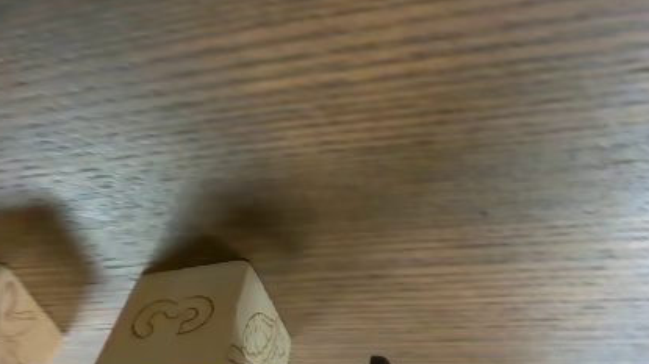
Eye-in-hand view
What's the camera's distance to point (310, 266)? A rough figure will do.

11 centimetres from the camera.

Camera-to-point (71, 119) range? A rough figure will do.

Point (71, 119) sits about 9 centimetres away.

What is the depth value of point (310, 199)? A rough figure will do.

It's roughly 10 centimetres from the lens.

